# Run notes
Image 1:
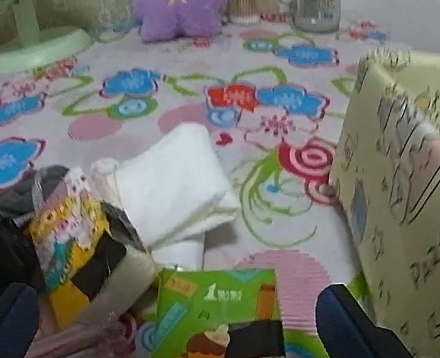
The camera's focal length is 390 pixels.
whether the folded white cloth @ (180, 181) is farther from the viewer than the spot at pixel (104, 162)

no

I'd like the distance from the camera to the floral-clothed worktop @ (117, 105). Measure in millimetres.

Somewhere near 372 mm.

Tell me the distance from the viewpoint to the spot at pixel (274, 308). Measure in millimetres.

Its depth is about 156 mm.

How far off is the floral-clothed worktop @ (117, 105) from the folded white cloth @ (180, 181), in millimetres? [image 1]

Just about 204 mm.

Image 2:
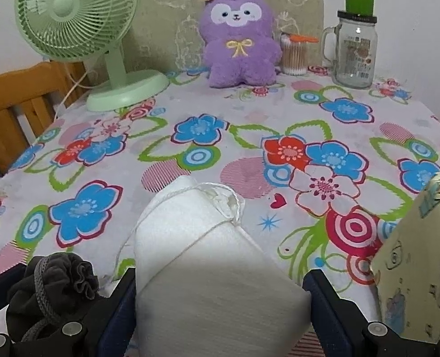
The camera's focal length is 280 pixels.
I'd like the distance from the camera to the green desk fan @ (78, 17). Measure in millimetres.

318 mm.

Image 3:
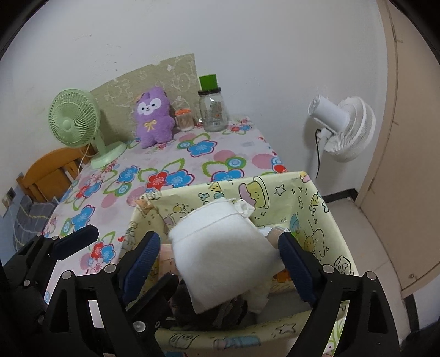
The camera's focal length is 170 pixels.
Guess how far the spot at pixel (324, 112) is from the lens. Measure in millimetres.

Maybe 471 mm.

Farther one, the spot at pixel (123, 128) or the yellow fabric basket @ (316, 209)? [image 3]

The spot at pixel (123, 128), by depth.

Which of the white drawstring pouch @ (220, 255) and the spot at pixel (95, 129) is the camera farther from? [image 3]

The spot at pixel (95, 129).

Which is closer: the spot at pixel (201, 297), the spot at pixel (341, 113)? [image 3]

I'd say the spot at pixel (201, 297).

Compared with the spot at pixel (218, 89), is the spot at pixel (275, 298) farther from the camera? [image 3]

no

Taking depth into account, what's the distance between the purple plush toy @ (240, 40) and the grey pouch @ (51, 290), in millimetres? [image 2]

About 448 mm, straight-line.

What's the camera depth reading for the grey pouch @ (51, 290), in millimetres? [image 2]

Around 106 mm.

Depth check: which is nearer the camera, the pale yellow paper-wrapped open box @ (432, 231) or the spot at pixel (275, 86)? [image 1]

The pale yellow paper-wrapped open box @ (432, 231) sits closer.

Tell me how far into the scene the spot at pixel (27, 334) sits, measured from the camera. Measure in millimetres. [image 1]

92 mm or so.

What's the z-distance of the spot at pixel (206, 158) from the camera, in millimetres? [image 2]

The spot at pixel (206, 158) sits about 304 mm away.

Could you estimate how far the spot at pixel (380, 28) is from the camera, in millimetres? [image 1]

Close to 577 mm.

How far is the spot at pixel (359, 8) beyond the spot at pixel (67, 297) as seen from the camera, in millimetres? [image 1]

The spot at pixel (359, 8) sits 502 mm further back.

